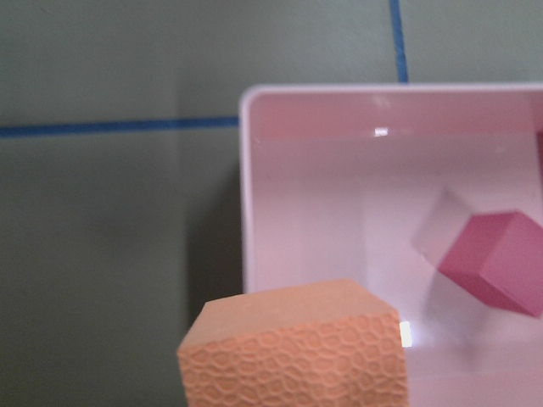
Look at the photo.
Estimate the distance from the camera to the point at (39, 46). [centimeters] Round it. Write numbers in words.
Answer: Thirty-five centimetres.
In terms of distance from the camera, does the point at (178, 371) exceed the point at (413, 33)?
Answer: No.
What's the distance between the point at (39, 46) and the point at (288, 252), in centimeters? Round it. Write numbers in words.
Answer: Twenty-nine centimetres.
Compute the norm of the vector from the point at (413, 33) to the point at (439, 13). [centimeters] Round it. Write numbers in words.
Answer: Four centimetres.
